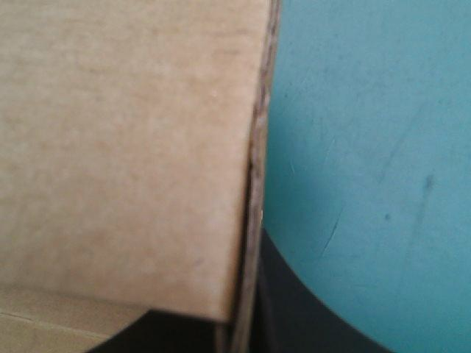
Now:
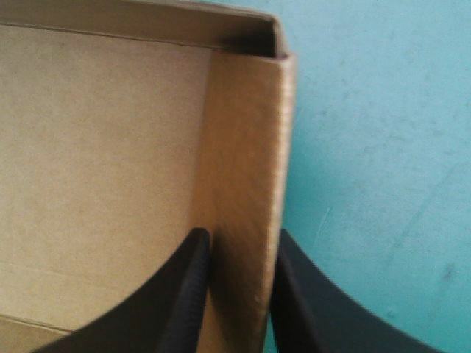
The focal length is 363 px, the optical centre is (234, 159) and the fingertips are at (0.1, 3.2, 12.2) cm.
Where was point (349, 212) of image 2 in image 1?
[349, 141]
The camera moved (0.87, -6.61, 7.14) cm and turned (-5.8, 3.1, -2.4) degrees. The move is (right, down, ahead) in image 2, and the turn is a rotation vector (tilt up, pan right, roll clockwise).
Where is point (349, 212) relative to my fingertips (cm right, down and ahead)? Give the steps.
Match in image 1: (349, 141)
Lens distortion: small
With the camera's turn undone = (349, 141) rotated by (5.8, -3.1, 2.4) degrees = (330, 109)
Shift in y = 109 − 212 = -103 px
Pixels from centre = 109 − 159 = -50 px
Depth = (focal length × move down − pixels from centre × move ahead) ÷ shift = (363 × (-6.61) − (-50) × 7.14) ÷ (-103) = (-2399.43 − (-357)) ÷ (-103) = -2042.43 ÷ (-103) = 19.8 cm
Right of the camera = (x − centre x) × depth ÷ focal length = (349 − 234) × 19.8 ÷ 363 = 6.3 cm
Down from the camera = (y − centre y) × depth ÷ focal length = (212 − 159) × 19.8 ÷ 363 = 2.9 cm
From the fingertips = (right, down, depth) − fingertips = (6.3, 2.9, 19.8) − (0.1, 3.2, 12.2) = (6.2, -0.3, 7.6) cm
Between the fingers? no
